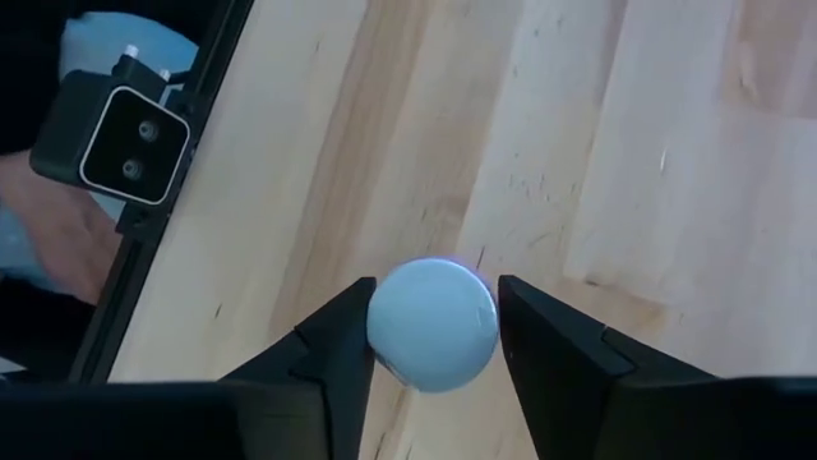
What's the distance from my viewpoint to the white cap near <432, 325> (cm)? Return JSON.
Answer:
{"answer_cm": 8.7}
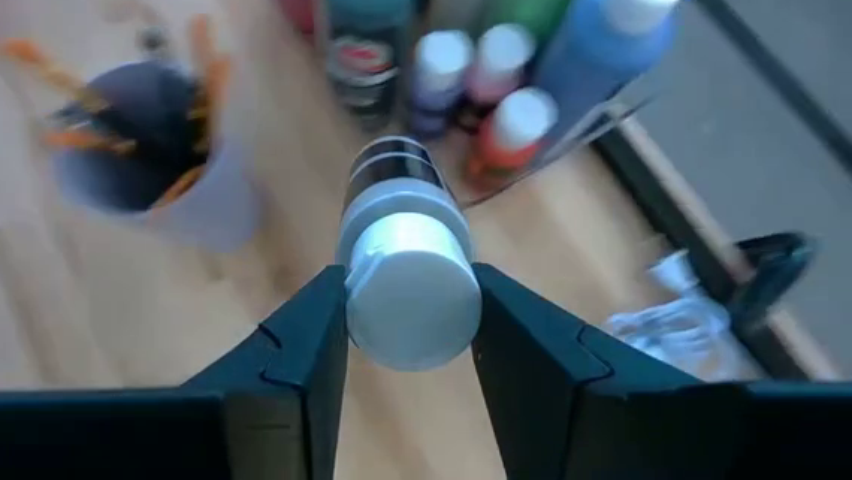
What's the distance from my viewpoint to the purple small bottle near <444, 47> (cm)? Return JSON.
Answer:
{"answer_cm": 26.2}
